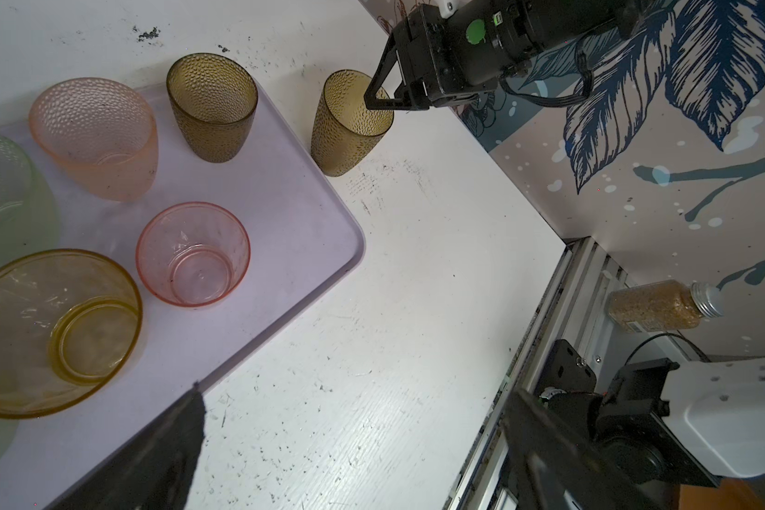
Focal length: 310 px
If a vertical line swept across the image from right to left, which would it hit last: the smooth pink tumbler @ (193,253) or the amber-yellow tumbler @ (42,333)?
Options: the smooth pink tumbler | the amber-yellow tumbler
the amber-yellow tumbler
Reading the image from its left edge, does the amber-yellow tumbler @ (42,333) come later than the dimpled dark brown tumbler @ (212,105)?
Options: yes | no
no
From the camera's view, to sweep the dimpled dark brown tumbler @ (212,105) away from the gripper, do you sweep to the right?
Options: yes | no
no
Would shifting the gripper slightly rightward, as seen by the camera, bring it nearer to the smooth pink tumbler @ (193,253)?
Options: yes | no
no
